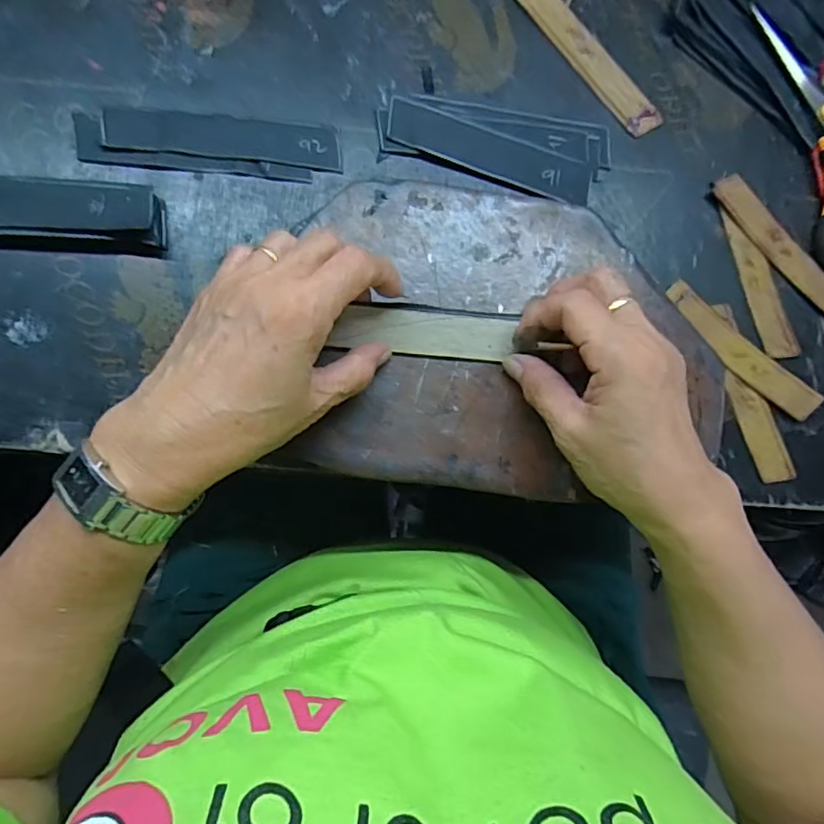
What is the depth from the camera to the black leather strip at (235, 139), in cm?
32.8
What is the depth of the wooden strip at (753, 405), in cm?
35.7
